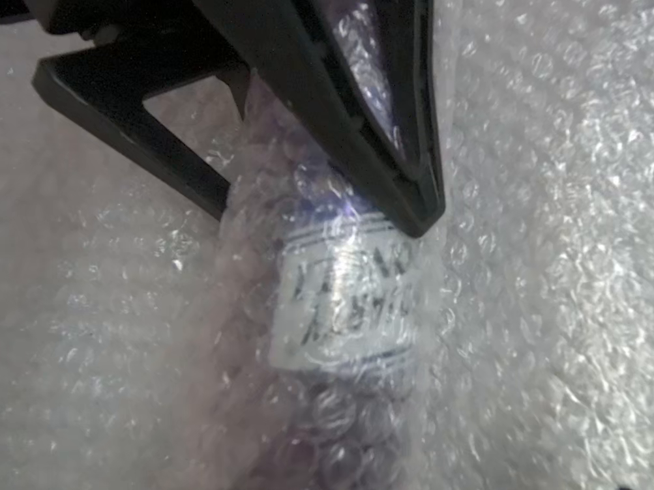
1. what is distance of the spot at pixel (x=551, y=247) to the camera
A. 0.205 meters
B. 0.132 meters
B
2. How much distance separates the camera from the spot at pixel (x=344, y=298)?
A. 0.161 meters
B. 0.098 meters
B
3. Looking at this photo, what's the depth of the spot at pixel (x=331, y=232)?
A. 0.101 meters
B. 0.188 meters
A
4. Is the spot at pixel (x=68, y=209) in front of the spot at pixel (x=647, y=201), as seen from the camera?
A. Yes
B. No
B
5. The spot at pixel (x=358, y=379) is how far from the camera?
A. 0.149 meters
B. 0.096 meters
B
